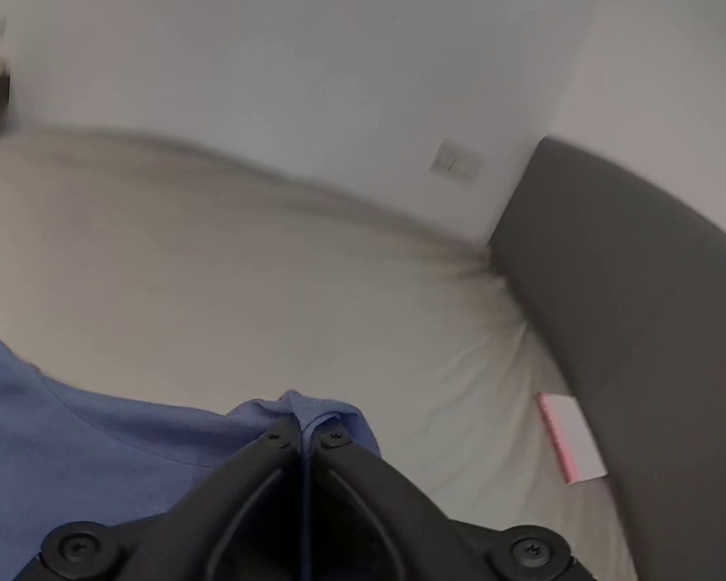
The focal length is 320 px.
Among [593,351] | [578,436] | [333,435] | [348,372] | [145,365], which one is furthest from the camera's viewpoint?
[593,351]

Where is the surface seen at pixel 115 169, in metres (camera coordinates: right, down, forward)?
(-0.696, -0.350, 0.690)

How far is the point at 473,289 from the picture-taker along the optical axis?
35.66 inches

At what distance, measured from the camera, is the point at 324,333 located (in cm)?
53.9

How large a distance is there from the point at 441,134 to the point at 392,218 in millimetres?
347

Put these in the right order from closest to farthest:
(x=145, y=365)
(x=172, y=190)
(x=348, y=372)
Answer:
(x=145, y=365) → (x=348, y=372) → (x=172, y=190)

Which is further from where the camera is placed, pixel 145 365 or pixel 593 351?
pixel 593 351

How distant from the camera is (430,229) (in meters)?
1.176

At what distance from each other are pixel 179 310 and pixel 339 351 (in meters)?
0.266

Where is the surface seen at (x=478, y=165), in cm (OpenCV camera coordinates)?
(43.4, -44.8, 109.1)

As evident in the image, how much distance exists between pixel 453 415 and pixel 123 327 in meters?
0.533

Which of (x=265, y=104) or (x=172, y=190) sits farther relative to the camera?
(x=265, y=104)

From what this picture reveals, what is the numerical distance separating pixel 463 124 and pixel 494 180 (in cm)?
24.4

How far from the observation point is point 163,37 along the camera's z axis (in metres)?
0.726

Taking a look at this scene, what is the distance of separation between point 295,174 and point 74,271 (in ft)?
2.713

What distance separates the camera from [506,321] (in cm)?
83.9

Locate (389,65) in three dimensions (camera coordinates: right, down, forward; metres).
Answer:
(0.111, -0.720, 0.878)

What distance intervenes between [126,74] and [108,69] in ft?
0.297

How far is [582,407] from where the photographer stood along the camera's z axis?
619mm

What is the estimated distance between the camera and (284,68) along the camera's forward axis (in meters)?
0.859

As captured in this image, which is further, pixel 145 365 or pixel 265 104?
pixel 265 104

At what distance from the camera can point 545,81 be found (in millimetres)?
896

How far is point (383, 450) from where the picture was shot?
15.95 inches
